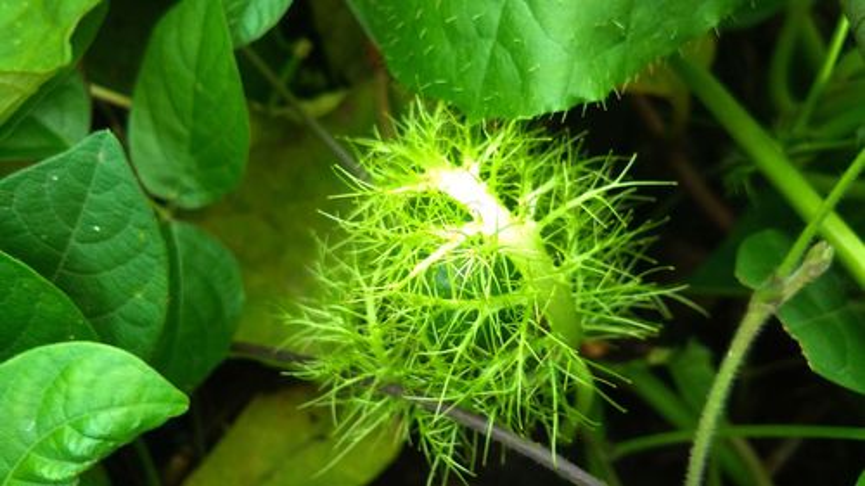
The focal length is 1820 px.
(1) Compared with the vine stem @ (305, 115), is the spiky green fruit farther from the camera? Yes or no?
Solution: No
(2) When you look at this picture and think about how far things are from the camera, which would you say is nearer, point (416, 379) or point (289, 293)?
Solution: Point (416, 379), by the look of it.
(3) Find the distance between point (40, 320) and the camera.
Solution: About 208 millimeters from the camera.
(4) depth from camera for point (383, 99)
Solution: 263 millimeters or so.
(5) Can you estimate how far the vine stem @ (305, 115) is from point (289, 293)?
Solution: Best guess: 26 millimeters.
